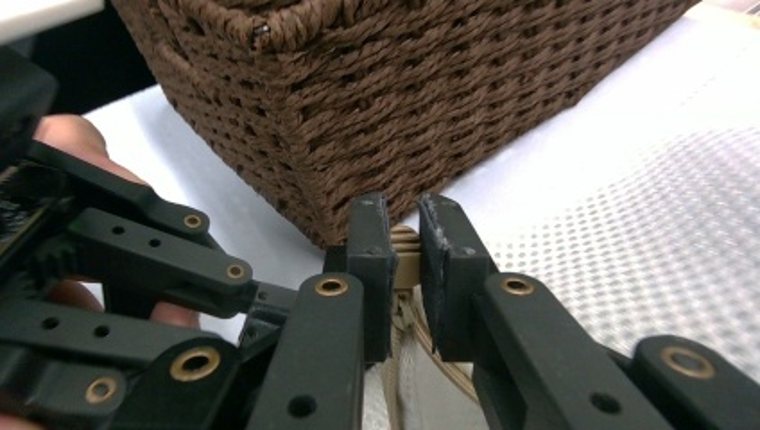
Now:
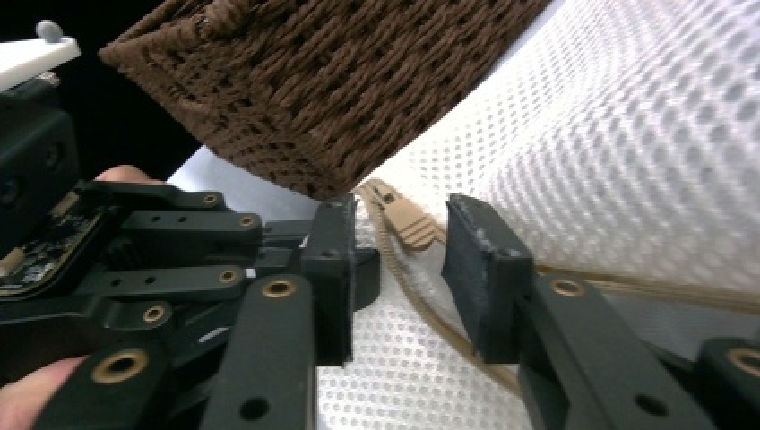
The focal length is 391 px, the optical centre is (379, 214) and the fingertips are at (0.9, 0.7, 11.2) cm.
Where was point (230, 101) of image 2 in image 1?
[239, 97]
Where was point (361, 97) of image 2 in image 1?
[380, 149]
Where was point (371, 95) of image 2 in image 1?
[390, 151]
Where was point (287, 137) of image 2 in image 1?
[295, 166]
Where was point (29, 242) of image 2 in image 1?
out of view
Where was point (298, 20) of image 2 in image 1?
[358, 59]
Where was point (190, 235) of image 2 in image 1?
[159, 264]
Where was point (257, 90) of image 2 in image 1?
[287, 117]
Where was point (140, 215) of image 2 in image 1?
[97, 218]
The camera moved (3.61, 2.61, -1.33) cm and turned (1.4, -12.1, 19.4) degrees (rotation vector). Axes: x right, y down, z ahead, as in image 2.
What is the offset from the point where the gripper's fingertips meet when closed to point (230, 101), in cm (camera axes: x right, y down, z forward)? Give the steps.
Match in image 1: (239, 97)
Lens distortion: small
With the camera's turn undone = (239, 97) rotated by (-1.4, 12.1, -19.4) degrees = (299, 150)
Disparity in x = 299 - 230 = 69 px
Pixels from centre = 299 - 379 = -80 px
Depth = (focal length * move right - pixels from centre * move ahead) / disparity = (391 * 3.61 - (-80) * (-1.33)) / 69 = (1411.51 - 106.4) / 69 = 1305.11 / 69 = 18.9 cm
Right of the camera = (x - centre x) * depth / focal length = (230 - 379) * 18.9 / 391 = -7.2 cm
Down from the camera = (y - centre y) * depth / focal length = (101 - 214) * 18.9 / 391 = -5.5 cm
From the fingertips = (right, down, depth) - fingertips = (-7.2, -5.5, 18.9) - (0.9, 0.7, 11.2) = (-8.1, -6.2, 7.7) cm
Would the fingertips close on that exact spot? no
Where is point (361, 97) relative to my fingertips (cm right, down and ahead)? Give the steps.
Match in image 1: (380, 149)
Lens distortion: small
With the camera's turn undone = (380, 149) rotated by (-1.4, 12.1, -19.4) degrees = (441, 147)
Disparity in x = 441 - 361 = 80 px
Pixels from centre = 441 - 379 = 62 px
Depth = (focal length * move right - pixels from centre * move ahead) / disparity = (391 * 3.61 - 62 * (-1.33)) / 80 = (1411.51 - (-82.46)) / 80 = 1493.97 / 80 = 18.7 cm
Right of the camera = (x - centre x) * depth / focal length = (361 - 379) * 18.7 / 391 = -0.9 cm
Down from the camera = (y - centre y) * depth / focal length = (97 - 214) * 18.7 / 391 = -5.6 cm
From the fingertips = (right, down, depth) - fingertips = (-0.9, -5.6, 18.7) - (0.9, 0.7, 11.2) = (-1.8, -6.3, 7.5) cm
Would the fingertips close on that exact spot? no
